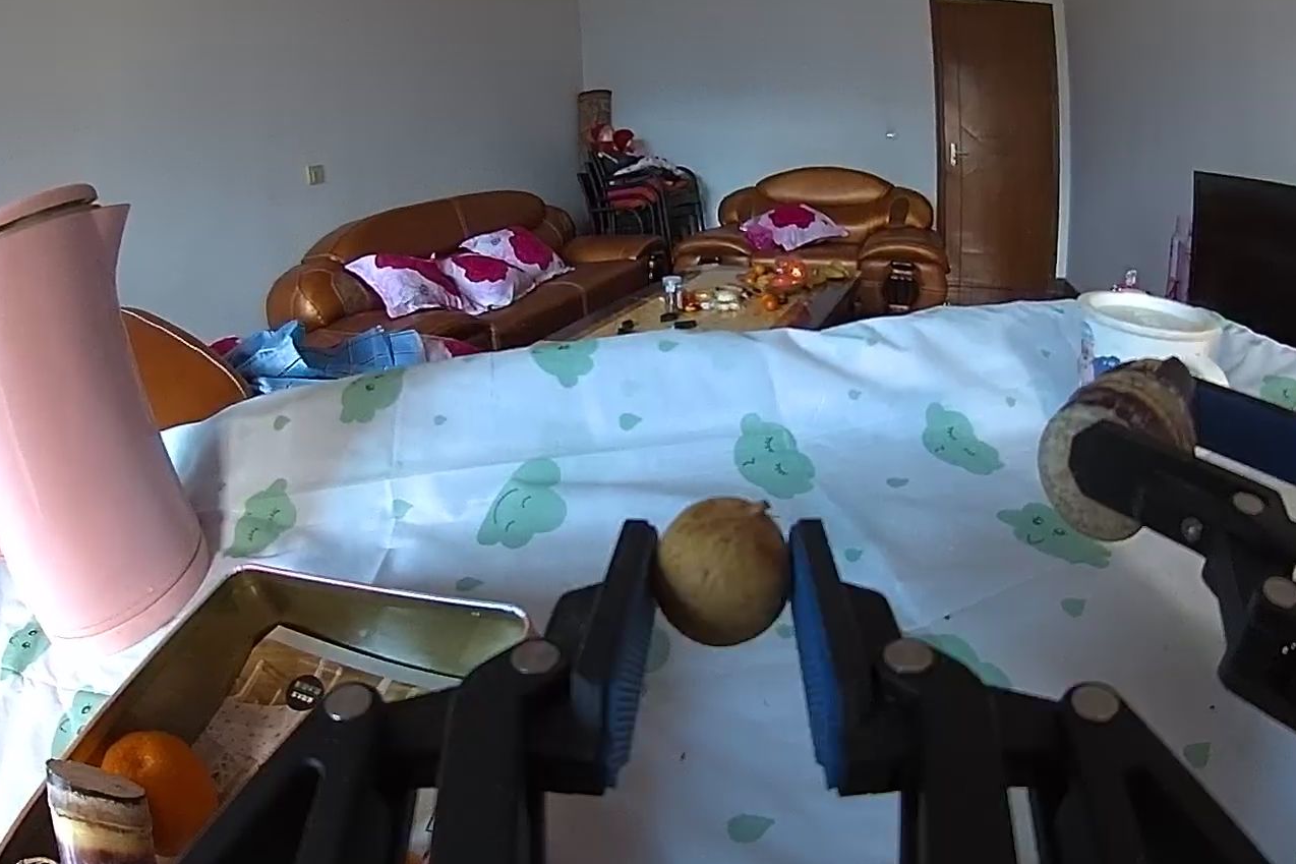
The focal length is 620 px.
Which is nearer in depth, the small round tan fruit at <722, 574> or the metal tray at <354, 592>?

Of the small round tan fruit at <722, 574> and the metal tray at <354, 592>, the one in front from the camera's view is the small round tan fruit.

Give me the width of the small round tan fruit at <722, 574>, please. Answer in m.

For the small round tan fruit at <722, 574>, the width is 0.024 m.

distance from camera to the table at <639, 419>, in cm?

Seen from the camera, the table at <639, 419> lies at a depth of 37.6 cm.

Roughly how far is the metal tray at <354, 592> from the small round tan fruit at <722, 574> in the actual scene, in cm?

The metal tray at <354, 592> and the small round tan fruit at <722, 574> are 17.1 cm apart.

